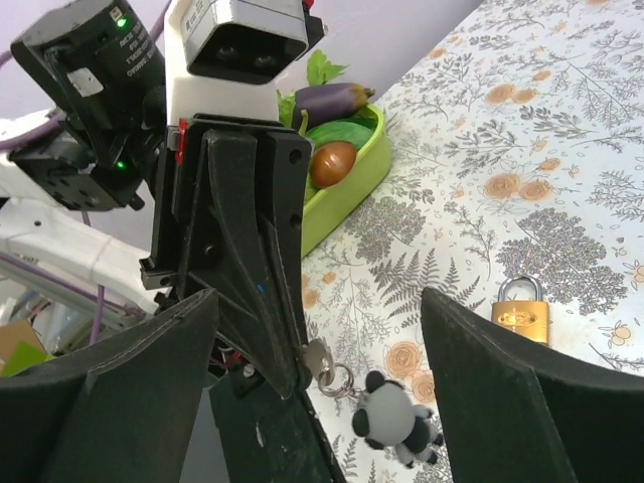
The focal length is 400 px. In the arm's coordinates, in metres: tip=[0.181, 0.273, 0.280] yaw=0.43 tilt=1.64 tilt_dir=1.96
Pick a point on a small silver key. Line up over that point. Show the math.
Small silver key: pixel (318, 358)
Spot straight below the gripper: (511, 468)
Gap right in the image ≈ -0.022 m
Gap up in the image ≈ -0.004 m
Image right, in the arm's axes = (cos(yaw), sin(yaw)) = (cos(0.43), sin(0.43)) = (0.909, 0.417)
Image up, in the arm's axes = (-sin(yaw), cos(yaw)) = (-0.417, 0.909)
Move = gap right × image right + gap up × image up = -0.022 × (0.909, 0.417) + (-0.004) × (-0.417, 0.909) = (-0.018, -0.013) m
Goal = tip + move = (0.181, 0.273) + (-0.018, -0.013) = (0.163, 0.260) m
Distance to move = √((-0.018)² + (-0.013)²) = 0.022 m
Lined up to begin with (within 0.02 m)? 0.022 ≥ 0.02, so no
